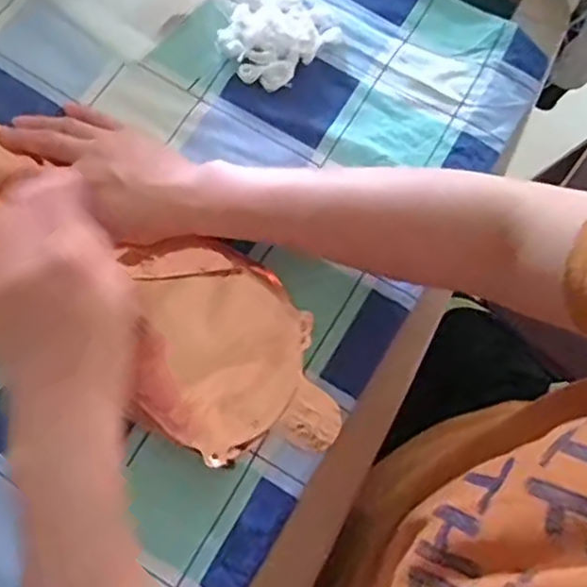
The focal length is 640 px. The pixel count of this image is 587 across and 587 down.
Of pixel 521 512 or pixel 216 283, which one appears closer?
pixel 521 512

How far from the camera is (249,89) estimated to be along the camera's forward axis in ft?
1.62

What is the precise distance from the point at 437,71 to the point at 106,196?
0.955 feet

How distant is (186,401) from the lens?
0.43 metres

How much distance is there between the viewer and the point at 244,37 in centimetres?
48.8

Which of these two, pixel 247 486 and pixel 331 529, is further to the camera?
pixel 331 529

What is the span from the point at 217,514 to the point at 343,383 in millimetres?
118

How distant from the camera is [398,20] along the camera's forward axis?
0.54m

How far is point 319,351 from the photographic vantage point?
455 millimetres

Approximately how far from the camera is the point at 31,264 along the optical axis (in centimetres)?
28.1

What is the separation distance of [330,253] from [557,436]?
16.8cm

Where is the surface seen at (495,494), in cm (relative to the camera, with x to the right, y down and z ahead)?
(10.0, 9.9, 34.5)

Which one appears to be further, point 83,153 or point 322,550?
point 322,550

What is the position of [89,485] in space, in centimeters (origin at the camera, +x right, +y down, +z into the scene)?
(-9.6, 8.9, 30.6)

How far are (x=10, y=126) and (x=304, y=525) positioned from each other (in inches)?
14.45

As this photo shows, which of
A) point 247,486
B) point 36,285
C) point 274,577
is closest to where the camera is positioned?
point 36,285

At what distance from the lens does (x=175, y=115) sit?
0.48m

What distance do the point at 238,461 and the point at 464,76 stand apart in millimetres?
347

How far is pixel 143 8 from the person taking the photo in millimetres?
499

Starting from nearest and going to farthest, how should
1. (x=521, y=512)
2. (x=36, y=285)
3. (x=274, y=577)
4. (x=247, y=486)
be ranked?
1. (x=36, y=285)
2. (x=521, y=512)
3. (x=247, y=486)
4. (x=274, y=577)

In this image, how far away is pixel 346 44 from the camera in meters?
0.51

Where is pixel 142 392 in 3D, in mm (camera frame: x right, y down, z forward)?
(-98, 62, 415)

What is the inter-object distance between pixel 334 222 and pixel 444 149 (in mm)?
142
